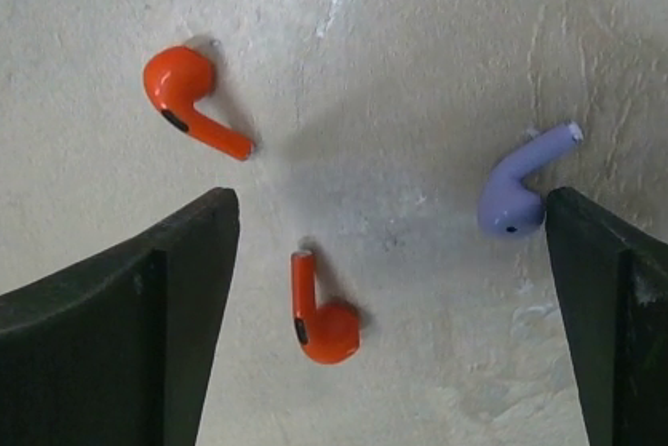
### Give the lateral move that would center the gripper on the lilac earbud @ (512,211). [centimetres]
That's 2.8 cm to the right.

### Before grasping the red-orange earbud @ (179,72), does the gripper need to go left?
yes

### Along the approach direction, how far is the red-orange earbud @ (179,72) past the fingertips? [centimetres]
That'd be 2.4 cm.

